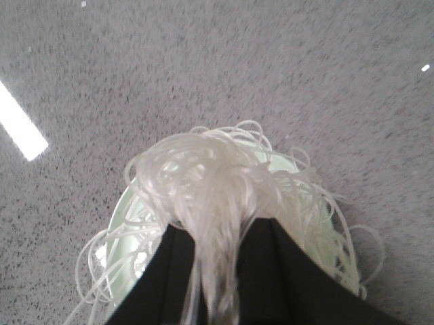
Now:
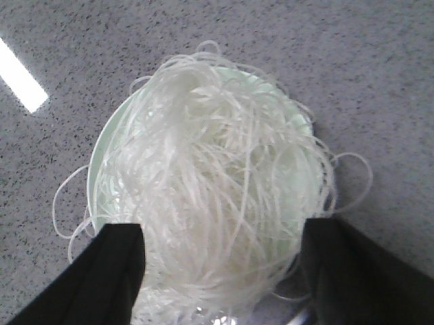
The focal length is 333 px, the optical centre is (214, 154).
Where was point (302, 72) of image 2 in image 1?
[307, 145]
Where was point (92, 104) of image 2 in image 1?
[111, 168]
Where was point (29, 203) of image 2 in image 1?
[43, 265]
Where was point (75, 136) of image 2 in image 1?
[93, 199]
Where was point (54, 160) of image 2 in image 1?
[71, 221]
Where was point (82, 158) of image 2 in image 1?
[99, 220]
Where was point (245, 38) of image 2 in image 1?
[254, 113]
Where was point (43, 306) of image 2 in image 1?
on the gripper
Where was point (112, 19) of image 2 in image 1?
[134, 92]
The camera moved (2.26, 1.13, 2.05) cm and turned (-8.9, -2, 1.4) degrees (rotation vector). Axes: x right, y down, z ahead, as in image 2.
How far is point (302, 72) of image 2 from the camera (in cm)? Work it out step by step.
In image 1: (307, 145)
Lens distortion: small
Corrected for the turn = (307, 145) rotated by (8.9, 2, -1.4) degrees = (320, 90)
Disparity in x = 320 − 302 = 18 px
Pixels from centre = 320 − 214 = 106 px
Depth = (focal length × move right − pixels from centre × move ahead) ÷ disparity = (333 × 2.26 − 106 × 2.05) ÷ 18 = (752.58 − 217.3) ÷ 18 = 535.28 ÷ 18 = 29.7 cm
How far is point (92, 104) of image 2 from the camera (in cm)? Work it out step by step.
In image 1: (111, 168)
Lens distortion: small
Corrected for the turn = (111, 168) rotated by (8.9, 2, -1.4) degrees = (123, 119)
Disparity in x = 123 − 92 = 31 px
Pixels from centre = 123 − 214 = -91 px
Depth = (focal length × move right − pixels from centre × move ahead) ÷ disparity = (333 × 2.26 − (-91) × 2.05) ÷ 31 = (752.58 − (-186.55)) ÷ 31 = 939.13 ÷ 31 = 30.3 cm
